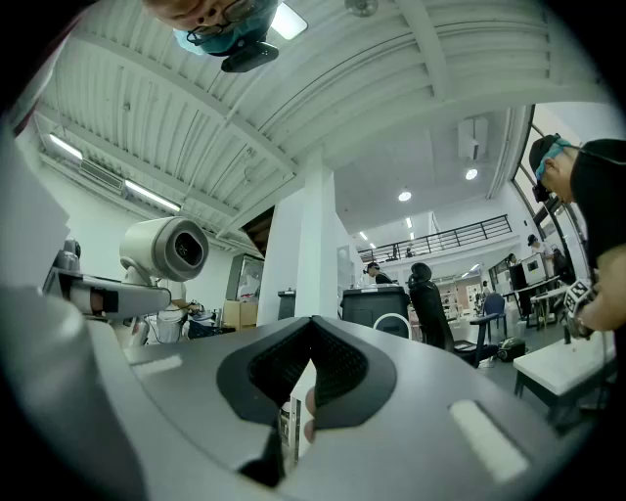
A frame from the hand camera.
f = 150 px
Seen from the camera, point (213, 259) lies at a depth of 3.723 meters.
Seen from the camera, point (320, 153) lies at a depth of 1.576 meters.
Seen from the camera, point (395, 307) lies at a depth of 1.049 meters.
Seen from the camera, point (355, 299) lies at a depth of 1.225 meters.
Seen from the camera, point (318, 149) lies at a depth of 1.634 meters.
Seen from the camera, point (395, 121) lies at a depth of 1.050 meters.
